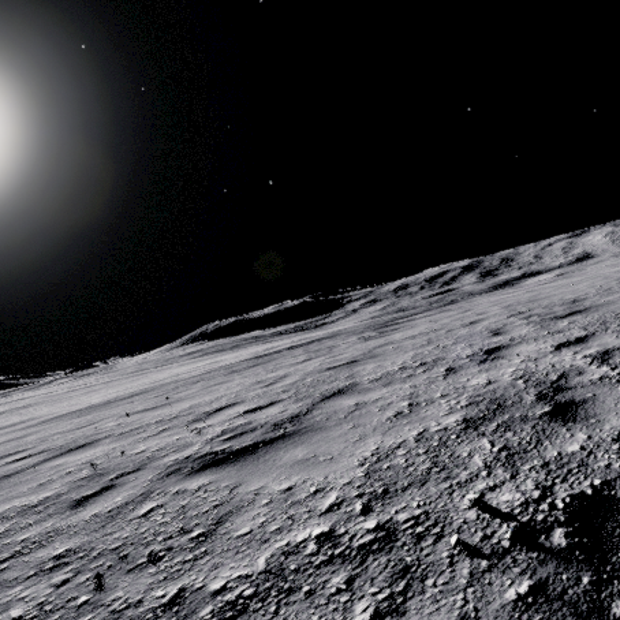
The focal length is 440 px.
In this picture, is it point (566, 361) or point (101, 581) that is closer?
point (101, 581)

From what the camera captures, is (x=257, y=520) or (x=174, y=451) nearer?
(x=257, y=520)

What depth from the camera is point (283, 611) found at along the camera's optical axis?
190 cm

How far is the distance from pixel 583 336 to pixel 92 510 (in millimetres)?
5427

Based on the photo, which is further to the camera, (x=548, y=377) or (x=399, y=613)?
(x=548, y=377)

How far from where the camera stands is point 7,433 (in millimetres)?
13188

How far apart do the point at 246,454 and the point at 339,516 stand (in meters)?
1.80

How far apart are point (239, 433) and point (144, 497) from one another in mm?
1349

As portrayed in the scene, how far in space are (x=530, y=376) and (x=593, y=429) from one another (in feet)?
4.83

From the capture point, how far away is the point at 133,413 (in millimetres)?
9514

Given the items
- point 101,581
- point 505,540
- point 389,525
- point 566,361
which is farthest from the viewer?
point 566,361

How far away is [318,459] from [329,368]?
15.5ft

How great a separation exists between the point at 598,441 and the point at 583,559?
3.43 feet

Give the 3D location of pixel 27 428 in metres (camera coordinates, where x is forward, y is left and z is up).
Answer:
(13.18, 7.75, -3.32)

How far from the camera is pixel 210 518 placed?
3028mm

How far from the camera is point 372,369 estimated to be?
6.80 m

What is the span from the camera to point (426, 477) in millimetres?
2651

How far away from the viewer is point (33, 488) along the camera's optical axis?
5.19m

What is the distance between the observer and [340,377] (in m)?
6.84

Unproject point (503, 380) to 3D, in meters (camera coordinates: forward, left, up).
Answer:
(4.13, -1.92, -0.71)

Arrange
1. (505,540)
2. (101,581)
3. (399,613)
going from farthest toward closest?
(101,581) > (505,540) > (399,613)

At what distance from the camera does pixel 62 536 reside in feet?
11.6

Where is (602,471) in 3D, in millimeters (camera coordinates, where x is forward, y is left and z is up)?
(2120, -1519, -845)
